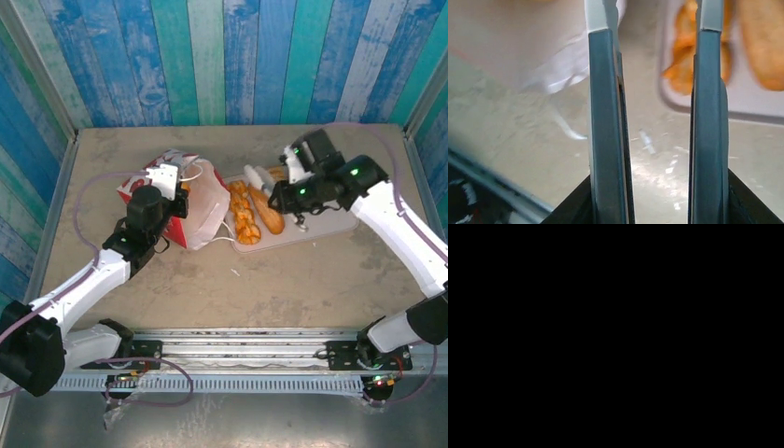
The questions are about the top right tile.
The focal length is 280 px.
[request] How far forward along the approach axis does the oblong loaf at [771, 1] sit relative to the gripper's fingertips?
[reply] 19.0 centimeters.
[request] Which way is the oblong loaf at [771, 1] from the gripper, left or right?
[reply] Right.
